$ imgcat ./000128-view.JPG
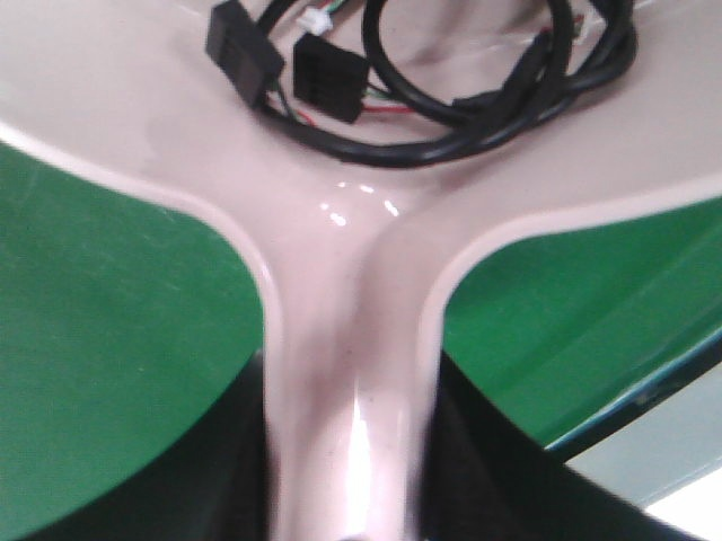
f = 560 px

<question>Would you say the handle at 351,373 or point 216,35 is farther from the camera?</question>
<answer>point 216,35</answer>
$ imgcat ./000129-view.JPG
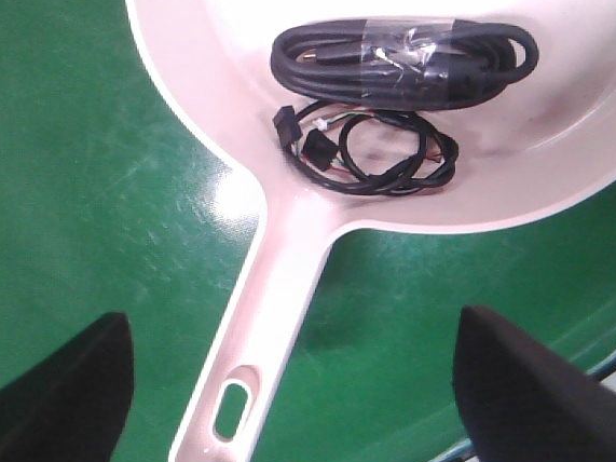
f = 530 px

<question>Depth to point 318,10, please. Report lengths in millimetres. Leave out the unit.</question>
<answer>239</answer>
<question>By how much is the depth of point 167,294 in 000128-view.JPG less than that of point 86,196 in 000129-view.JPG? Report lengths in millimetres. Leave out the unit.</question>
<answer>91</answer>
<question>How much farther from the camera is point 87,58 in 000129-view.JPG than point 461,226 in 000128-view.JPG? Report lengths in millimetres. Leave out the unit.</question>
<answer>164</answer>
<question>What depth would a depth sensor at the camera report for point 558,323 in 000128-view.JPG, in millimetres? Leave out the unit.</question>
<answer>196</answer>
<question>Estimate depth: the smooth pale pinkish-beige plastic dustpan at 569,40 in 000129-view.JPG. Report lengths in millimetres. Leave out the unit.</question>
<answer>218</answer>
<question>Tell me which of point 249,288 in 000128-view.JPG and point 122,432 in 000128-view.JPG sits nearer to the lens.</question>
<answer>point 249,288 in 000128-view.JPG</answer>
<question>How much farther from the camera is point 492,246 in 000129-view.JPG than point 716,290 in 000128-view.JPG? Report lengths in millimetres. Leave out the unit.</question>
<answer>70</answer>
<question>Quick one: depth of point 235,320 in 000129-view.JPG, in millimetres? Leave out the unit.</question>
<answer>208</answer>
